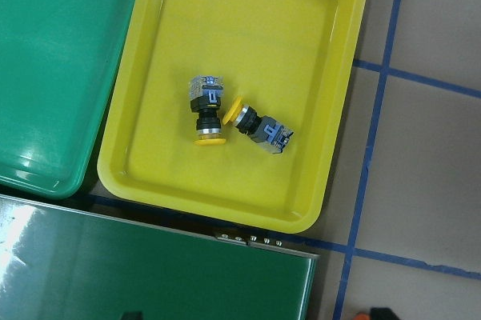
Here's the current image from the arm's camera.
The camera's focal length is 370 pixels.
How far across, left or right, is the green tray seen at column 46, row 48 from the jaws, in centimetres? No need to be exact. Left: 23 centimetres
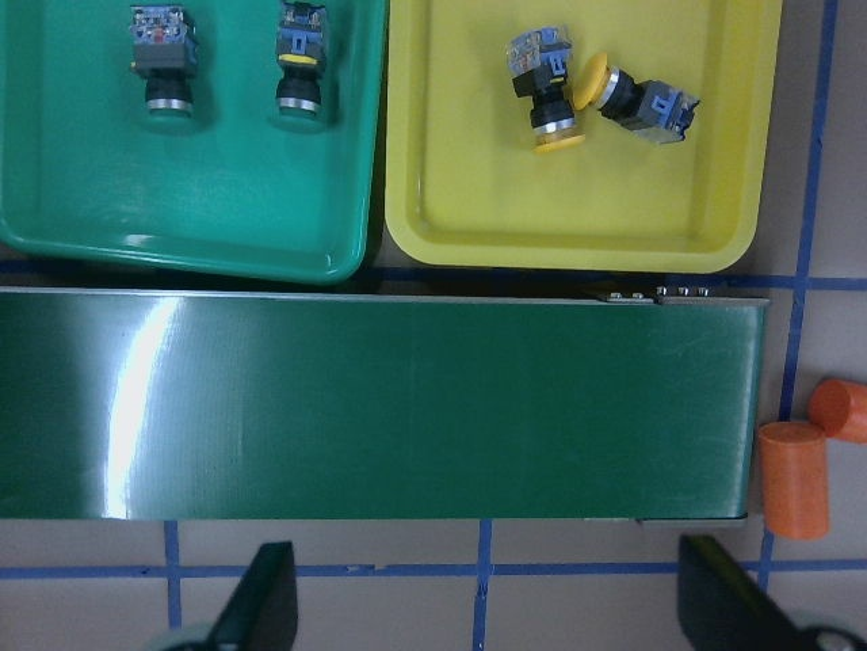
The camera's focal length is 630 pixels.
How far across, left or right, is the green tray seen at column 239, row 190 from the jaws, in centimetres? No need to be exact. Left: 15 centimetres
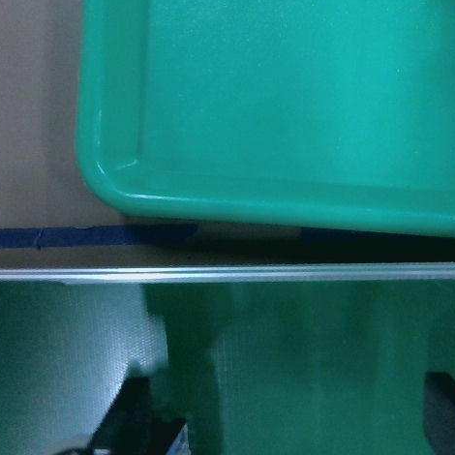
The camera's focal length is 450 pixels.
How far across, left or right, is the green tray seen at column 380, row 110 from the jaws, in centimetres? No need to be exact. Right: 5 centimetres
